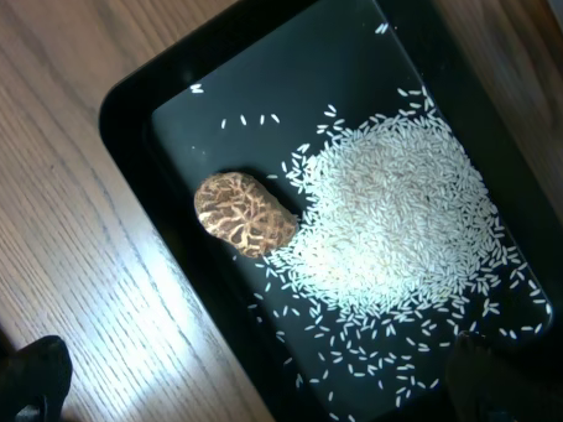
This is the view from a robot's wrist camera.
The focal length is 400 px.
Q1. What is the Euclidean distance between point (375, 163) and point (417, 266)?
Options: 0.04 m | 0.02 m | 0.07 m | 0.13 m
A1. 0.07 m

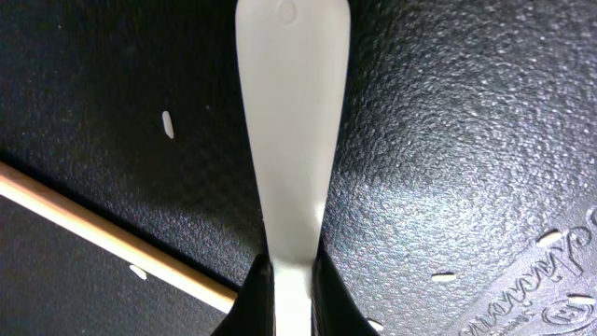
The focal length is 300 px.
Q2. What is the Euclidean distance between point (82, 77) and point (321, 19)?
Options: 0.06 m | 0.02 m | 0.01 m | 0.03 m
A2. 0.06 m

